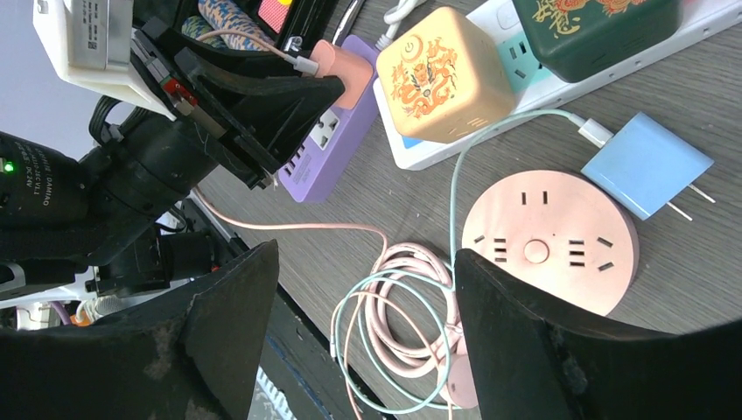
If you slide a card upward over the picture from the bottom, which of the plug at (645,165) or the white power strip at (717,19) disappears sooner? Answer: the plug
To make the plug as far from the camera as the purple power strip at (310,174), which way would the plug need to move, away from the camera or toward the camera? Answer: away from the camera
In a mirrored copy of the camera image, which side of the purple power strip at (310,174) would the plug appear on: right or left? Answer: left
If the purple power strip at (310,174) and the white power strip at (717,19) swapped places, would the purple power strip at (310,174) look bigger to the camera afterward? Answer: yes
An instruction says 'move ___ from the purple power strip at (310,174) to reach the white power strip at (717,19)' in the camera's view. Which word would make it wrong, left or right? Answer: left
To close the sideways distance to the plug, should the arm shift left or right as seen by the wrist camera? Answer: right
